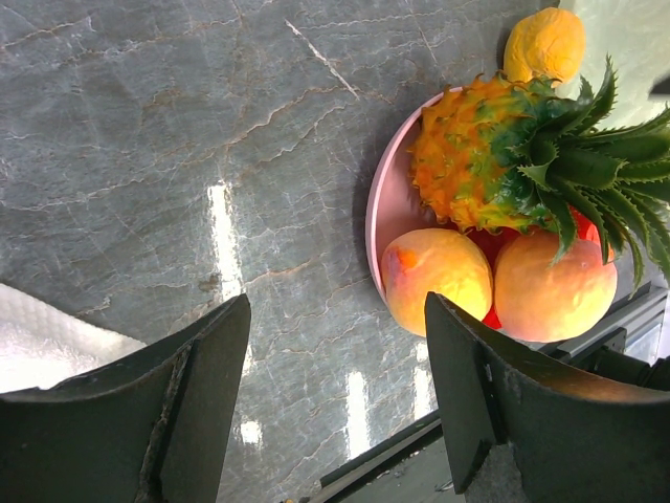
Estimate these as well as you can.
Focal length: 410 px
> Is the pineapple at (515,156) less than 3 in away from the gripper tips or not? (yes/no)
no
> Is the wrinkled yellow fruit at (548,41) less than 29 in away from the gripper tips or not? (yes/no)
yes
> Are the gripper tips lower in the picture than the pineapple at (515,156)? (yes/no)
yes
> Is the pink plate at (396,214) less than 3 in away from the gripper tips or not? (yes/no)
no
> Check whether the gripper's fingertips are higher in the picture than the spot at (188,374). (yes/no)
yes
